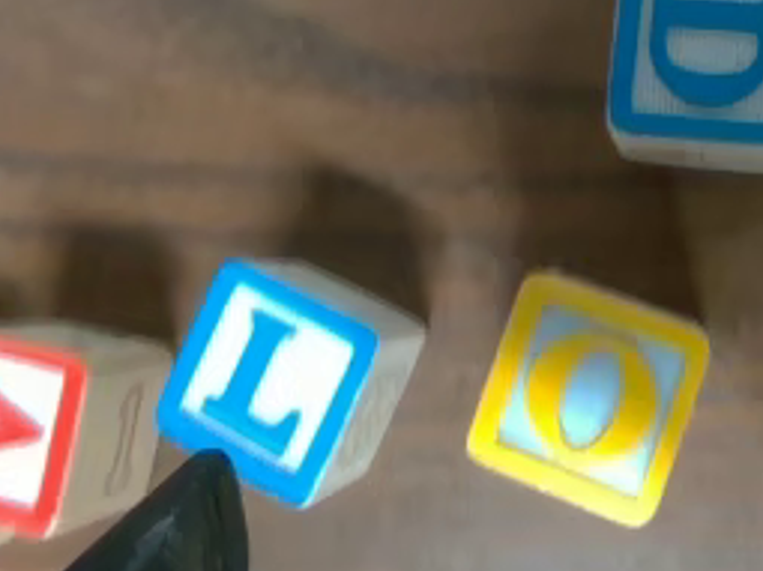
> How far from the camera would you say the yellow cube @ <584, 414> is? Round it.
14 centimeters
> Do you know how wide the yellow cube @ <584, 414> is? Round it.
3 centimeters
